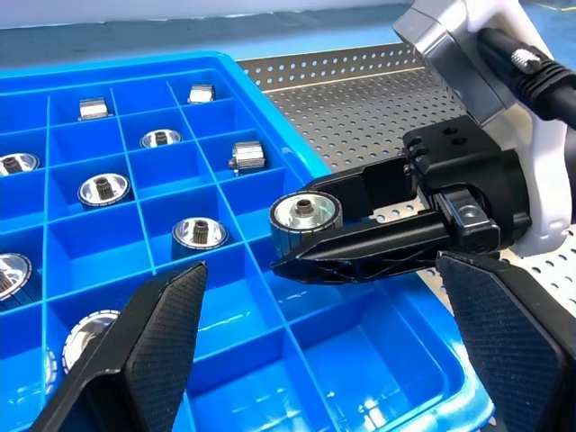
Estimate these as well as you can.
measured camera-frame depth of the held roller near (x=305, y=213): 166mm.
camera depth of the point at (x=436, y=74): 125mm.
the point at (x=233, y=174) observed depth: 286mm.
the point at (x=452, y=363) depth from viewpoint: 141mm.
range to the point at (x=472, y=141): 139mm.
